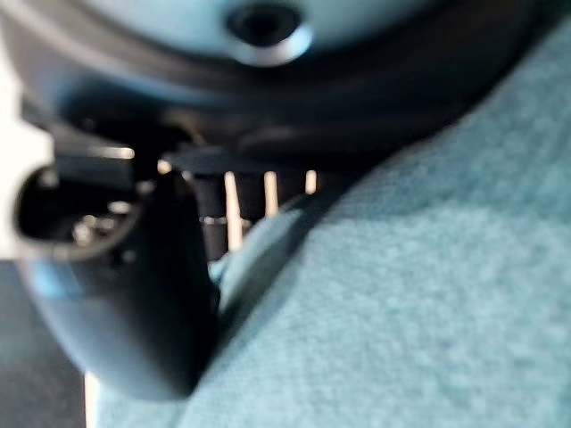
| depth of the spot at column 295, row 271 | 7 centimeters |
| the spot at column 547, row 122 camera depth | 5 centimeters |
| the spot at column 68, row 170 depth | 6 centimeters |
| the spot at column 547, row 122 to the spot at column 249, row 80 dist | 5 centimeters |
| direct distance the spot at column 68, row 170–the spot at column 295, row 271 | 6 centimeters |
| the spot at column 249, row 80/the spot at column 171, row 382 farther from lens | The spot at column 171, row 382 |
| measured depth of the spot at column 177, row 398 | 8 centimeters |
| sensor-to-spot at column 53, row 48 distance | 4 centimeters |
